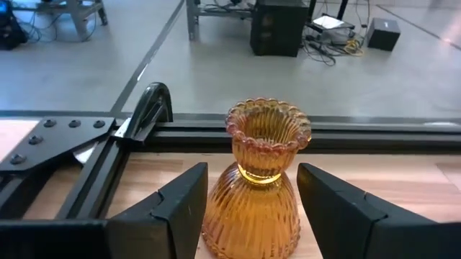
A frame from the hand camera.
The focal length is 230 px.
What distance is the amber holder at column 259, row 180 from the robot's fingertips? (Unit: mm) I estimate 6 millimetres.
